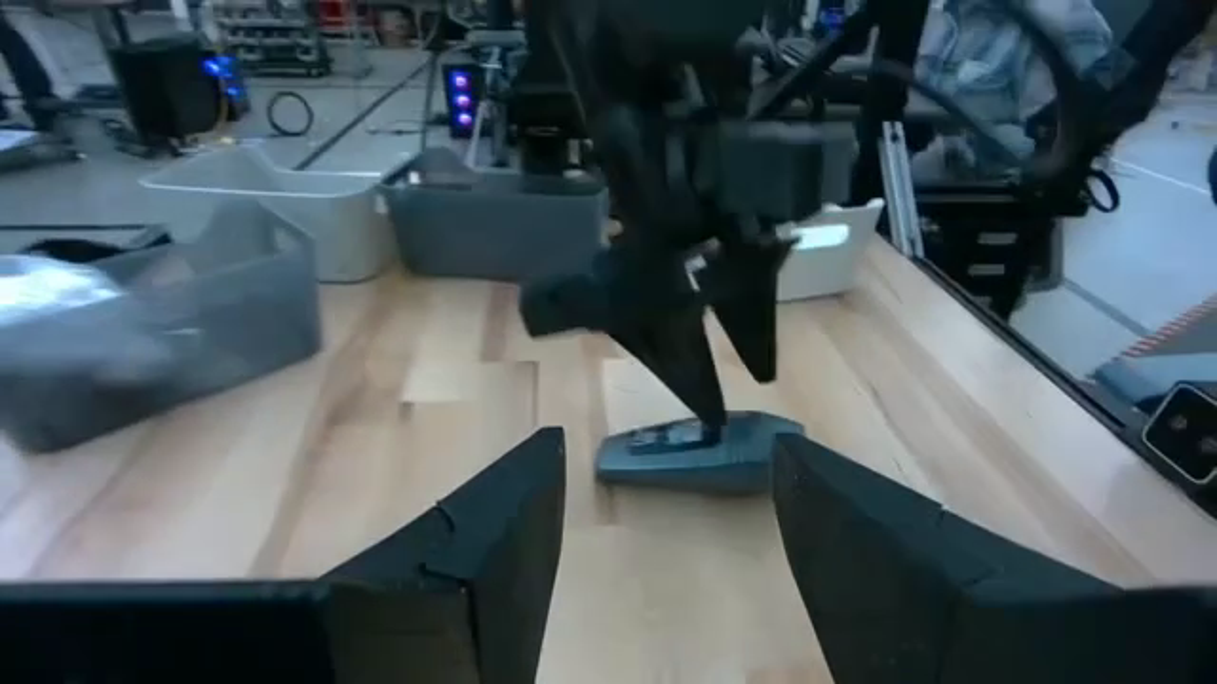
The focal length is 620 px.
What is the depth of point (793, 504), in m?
0.096
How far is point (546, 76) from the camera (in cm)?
57.9
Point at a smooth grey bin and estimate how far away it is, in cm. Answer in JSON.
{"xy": [491, 225], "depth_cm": 50.6}
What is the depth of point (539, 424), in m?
0.380
